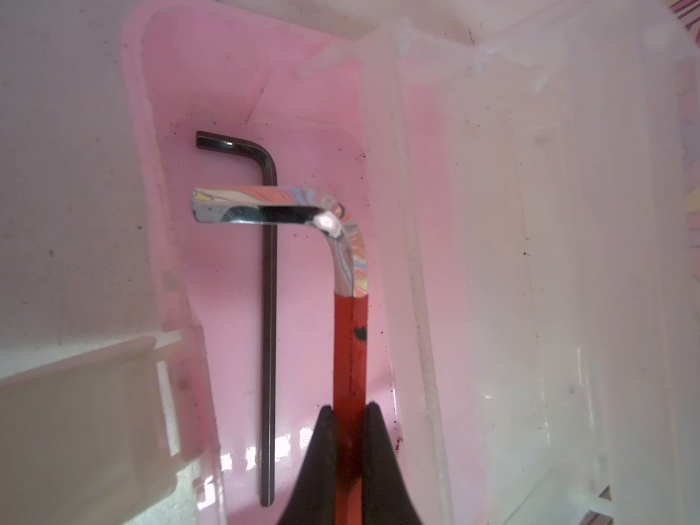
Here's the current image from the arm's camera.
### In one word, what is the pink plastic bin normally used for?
Storage

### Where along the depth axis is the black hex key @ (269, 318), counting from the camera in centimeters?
17.8

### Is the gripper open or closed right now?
The gripper is closed around the red part of an L-shaped tool.

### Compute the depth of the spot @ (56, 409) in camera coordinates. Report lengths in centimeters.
8.0

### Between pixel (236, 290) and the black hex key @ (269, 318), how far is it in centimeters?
2.5

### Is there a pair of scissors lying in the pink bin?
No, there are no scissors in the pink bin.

